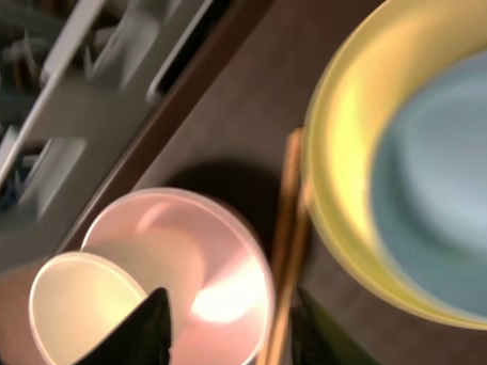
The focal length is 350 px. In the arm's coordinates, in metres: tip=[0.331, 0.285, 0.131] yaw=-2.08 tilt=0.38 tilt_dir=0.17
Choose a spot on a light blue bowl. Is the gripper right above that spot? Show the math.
Light blue bowl: at (472, 170)
Spot straight below the gripper: (277, 218)
Error right in the image ≈ 0.107 m
Error up in the image ≈ 0.034 m
Image right, in the arm's axes = (cos(yaw), sin(yaw)) = (cos(-2.08), sin(-2.08)) = (-0.487, -0.873)
Image up, in the arm's axes = (-sin(yaw), cos(yaw)) = (0.873, -0.487)
Move = error right × image right + error up × image up = 0.107 × (-0.487, -0.873) + 0.034 × (0.873, -0.487) = (-0.022, -0.110) m
Goal = tip + move = (0.331, 0.285) + (-0.022, -0.110) = (0.309, 0.175) m
Length of the move = √((-0.022)² + (-0.110)²) = 0.112 m
Lined up (within 0.02 m)? 0.112 ≥ 0.02, so no
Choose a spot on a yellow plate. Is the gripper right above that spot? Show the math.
Yellow plate: at (418, 33)
Spot straight below the gripper: (277, 218)
Error right in the image ≈ 0.072 m
Error up in the image ≈ 0.105 m
Image right, in the arm's axes = (cos(yaw), sin(yaw)) = (cos(-2.08), sin(-2.08)) = (-0.487, -0.873)
Image up, in the arm's axes = (-sin(yaw), cos(yaw)) = (0.873, -0.487)
Move = error right × image right + error up × image up = 0.072 × (-0.487, -0.873) + 0.105 × (0.873, -0.487) = (0.057, -0.114) m
Goal = tip + move = (0.331, 0.285) + (0.057, -0.114) = (0.388, 0.171) m
Length of the move = √(0.057² + (-0.114)²) = 0.127 m
Lined up (within 0.02 m)? 0.127 ≥ 0.02, so no
